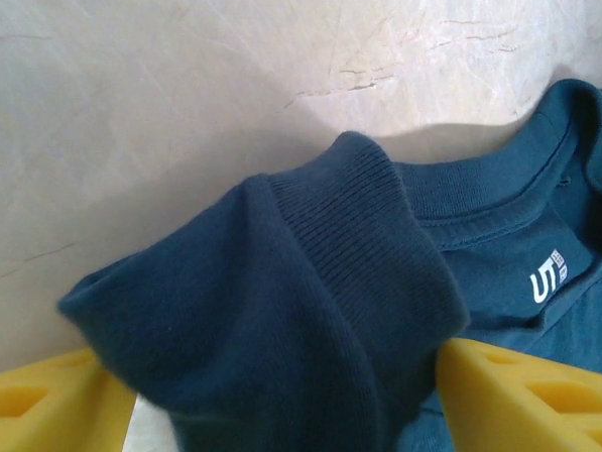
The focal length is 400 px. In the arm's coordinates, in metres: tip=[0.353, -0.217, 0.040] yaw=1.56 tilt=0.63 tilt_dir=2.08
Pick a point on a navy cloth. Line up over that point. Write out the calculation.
Navy cloth: at (285, 321)
Going straight down, the gripper lands at: (287, 361)
Offset right in the image ≈ -0.009 m
Offset up in the image ≈ 0.017 m
Image right, in the arm's axes = (cos(yaw), sin(yaw)) = (cos(1.56), sin(1.56)) = (0.011, 1.000)
Image up, in the arm's axes = (-sin(yaw), cos(yaw)) = (-1.000, 0.011)
Move = offset right * image right + offset up * image up = -0.009 * (0.011, 1.000) + 0.017 * (-1.000, 0.011) = (-0.017, -0.009) m
Target = tip + move = (0.353, -0.217) + (-0.017, -0.009) = (0.336, -0.226) m
Distance to move = sqrt((-0.017)^2 + (-0.009)^2) = 0.019 m
Lined up before moving (within 0.02 m)? 0.019 < 0.02, so yes
